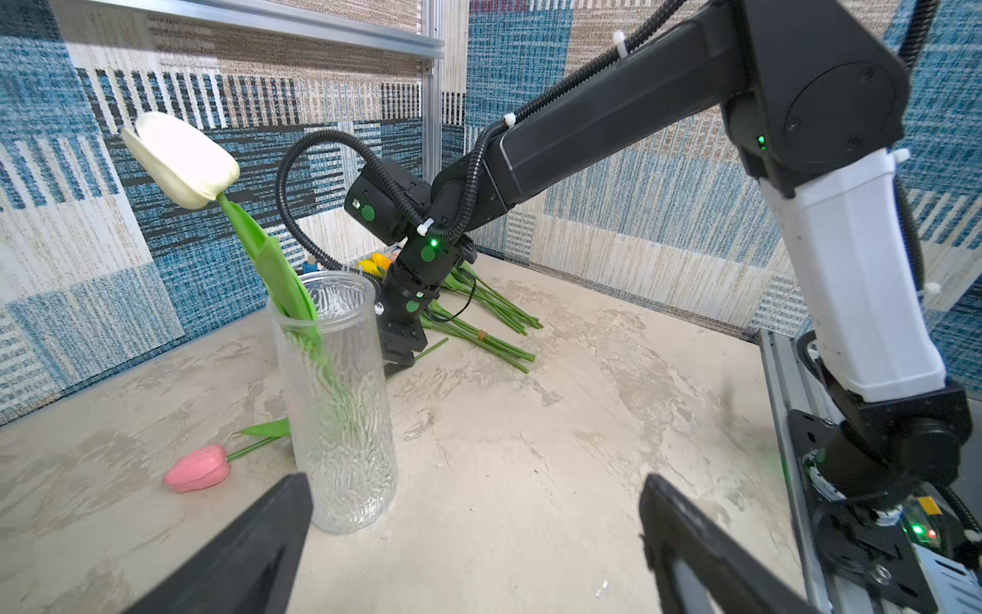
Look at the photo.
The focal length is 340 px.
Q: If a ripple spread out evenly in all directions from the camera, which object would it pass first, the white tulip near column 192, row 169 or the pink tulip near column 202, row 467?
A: the white tulip
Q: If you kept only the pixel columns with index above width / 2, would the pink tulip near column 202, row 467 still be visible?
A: no
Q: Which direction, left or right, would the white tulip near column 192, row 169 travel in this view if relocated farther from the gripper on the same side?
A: left
